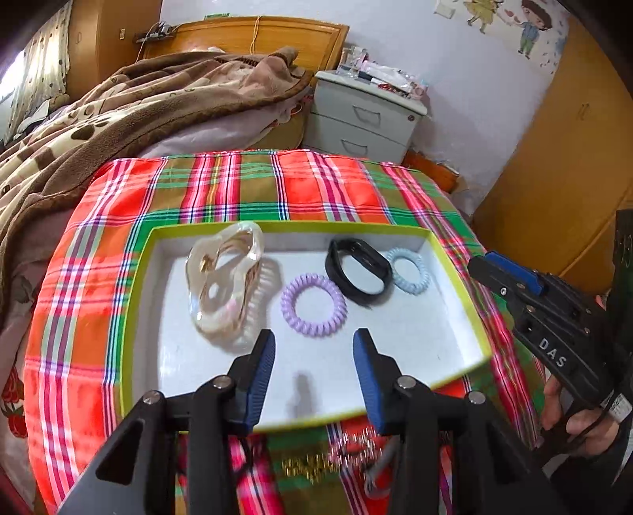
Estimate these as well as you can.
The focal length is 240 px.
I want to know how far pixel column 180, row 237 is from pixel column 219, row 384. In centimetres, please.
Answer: 15.0 centimeters
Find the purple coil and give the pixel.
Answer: column 314, row 305
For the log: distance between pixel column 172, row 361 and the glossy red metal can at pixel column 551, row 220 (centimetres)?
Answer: can't see any glossy red metal can
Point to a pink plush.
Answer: pink plush not found
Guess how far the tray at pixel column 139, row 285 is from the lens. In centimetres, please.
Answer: 14.3 centimeters
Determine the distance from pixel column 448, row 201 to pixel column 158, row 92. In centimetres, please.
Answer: 98.0 centimeters
